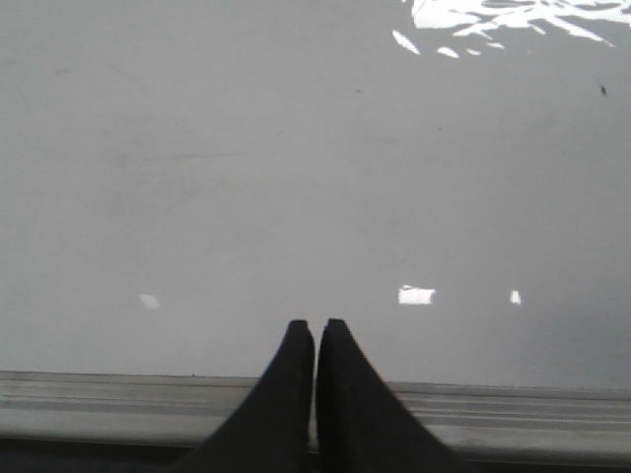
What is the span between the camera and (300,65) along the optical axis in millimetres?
220

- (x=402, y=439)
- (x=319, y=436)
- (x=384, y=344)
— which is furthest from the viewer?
(x=384, y=344)

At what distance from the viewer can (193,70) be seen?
22.3cm

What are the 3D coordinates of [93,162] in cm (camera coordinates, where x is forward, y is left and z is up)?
(22.1, 10.1, 2.5)

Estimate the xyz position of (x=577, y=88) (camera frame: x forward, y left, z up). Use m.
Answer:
(0.210, -0.112, 0.055)

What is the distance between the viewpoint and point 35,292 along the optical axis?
0.218 m

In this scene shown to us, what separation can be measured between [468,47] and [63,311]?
21.2 cm

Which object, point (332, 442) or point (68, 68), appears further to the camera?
point (68, 68)

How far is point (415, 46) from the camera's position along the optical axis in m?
0.216

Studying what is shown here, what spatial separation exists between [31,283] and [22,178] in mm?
48

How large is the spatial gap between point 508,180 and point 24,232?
0.215 metres

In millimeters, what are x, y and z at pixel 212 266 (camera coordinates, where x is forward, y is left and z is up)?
(213, 45, -22)

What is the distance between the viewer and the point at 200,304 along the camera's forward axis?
21.2cm

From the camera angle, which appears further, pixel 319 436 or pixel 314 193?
pixel 314 193

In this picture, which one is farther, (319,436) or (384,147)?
(384,147)

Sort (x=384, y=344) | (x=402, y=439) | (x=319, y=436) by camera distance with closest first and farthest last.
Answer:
(x=402, y=439) < (x=319, y=436) < (x=384, y=344)

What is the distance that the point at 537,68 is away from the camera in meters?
0.212

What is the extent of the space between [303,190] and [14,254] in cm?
13.4

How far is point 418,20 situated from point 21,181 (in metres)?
0.194

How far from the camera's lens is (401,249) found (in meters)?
0.209

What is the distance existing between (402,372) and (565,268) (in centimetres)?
8.0

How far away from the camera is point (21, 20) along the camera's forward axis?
0.229 metres

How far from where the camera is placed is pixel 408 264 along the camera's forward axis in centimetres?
20.8
